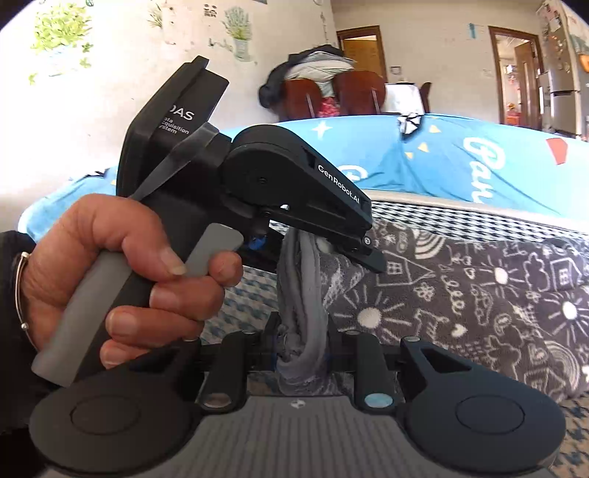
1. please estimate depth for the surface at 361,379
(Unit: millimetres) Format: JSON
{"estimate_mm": 66}
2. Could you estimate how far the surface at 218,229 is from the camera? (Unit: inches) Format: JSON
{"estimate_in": 5.8}
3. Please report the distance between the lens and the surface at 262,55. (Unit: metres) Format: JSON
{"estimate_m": 1.664}
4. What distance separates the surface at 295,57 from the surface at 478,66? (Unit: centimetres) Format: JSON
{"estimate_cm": 322.6}
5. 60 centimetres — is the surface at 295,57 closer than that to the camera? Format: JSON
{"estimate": false}
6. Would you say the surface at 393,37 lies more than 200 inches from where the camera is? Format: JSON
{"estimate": false}
